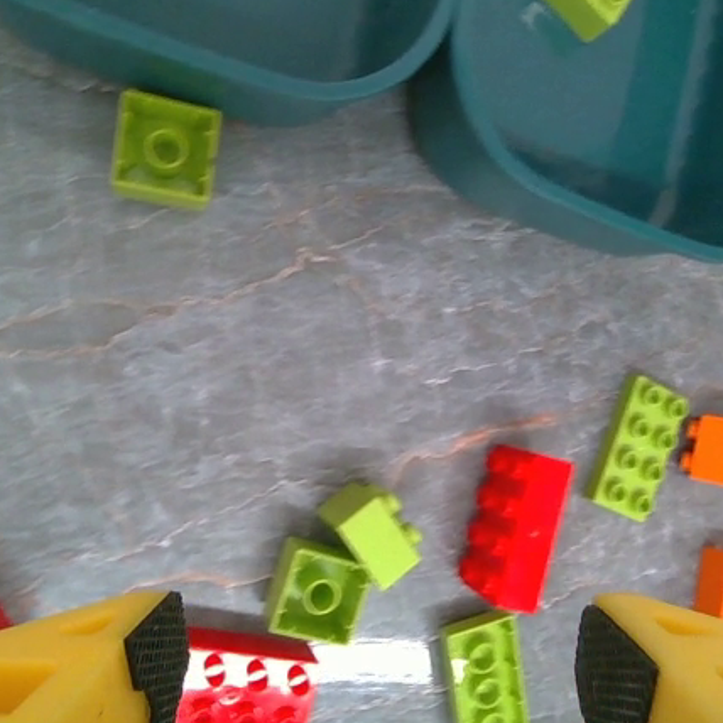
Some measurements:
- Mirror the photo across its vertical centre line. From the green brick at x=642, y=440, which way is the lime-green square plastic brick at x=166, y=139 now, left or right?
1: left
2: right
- 2
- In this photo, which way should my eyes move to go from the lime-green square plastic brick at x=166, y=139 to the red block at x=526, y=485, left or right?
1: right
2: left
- 1
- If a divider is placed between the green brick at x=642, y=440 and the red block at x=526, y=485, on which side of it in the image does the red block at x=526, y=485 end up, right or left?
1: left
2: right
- 1
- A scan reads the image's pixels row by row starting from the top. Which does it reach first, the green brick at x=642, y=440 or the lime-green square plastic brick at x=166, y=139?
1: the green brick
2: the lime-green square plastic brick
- 2
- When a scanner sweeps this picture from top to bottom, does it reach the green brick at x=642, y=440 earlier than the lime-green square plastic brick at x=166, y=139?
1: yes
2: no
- 2
